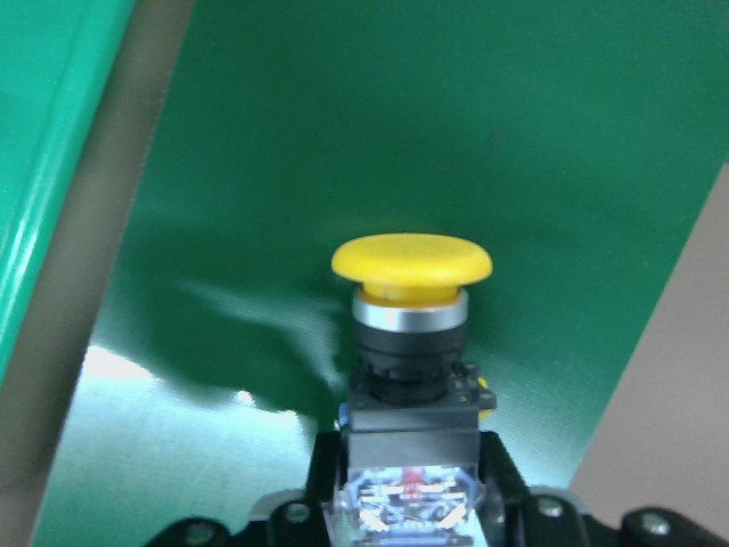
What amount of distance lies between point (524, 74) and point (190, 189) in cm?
9.2

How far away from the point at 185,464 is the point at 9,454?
112 mm

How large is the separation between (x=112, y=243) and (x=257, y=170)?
9.4 centimetres

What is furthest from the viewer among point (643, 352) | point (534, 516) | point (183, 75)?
point (643, 352)

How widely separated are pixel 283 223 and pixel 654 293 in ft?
0.364

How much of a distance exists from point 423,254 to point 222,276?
0.054 m

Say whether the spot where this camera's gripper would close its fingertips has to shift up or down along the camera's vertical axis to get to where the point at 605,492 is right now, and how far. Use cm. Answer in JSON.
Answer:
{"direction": "down", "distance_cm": 5.0}

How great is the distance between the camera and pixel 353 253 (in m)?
0.130

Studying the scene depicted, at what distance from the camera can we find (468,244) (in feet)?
0.443

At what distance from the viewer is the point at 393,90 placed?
0.137m

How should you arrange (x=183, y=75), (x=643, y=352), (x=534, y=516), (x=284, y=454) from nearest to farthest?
(x=534, y=516), (x=183, y=75), (x=284, y=454), (x=643, y=352)

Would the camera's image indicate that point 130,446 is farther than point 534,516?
Yes

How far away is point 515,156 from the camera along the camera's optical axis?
0.144 metres

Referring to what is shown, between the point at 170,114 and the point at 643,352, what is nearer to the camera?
the point at 170,114

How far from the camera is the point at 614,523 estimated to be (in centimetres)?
26.5

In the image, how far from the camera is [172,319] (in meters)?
0.141

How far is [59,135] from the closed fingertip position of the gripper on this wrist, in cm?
14.6

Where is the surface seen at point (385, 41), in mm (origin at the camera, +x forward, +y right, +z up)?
(134, 5, 59)

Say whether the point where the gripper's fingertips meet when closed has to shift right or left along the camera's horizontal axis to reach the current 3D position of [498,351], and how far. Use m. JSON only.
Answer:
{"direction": "right", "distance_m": 0.027}

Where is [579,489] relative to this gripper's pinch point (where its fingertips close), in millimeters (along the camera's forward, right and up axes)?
(97, 91, -47)

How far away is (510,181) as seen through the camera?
14.6cm

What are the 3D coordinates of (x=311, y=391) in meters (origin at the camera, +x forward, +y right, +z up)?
(0.151, -0.016, -0.034)

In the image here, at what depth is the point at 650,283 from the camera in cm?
15.7

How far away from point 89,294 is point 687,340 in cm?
26.2

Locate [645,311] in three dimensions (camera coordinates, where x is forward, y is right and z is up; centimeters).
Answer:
(15.9, 8.3, -1.1)

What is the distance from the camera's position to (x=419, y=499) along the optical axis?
0.424ft

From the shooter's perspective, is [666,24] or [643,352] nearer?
[666,24]
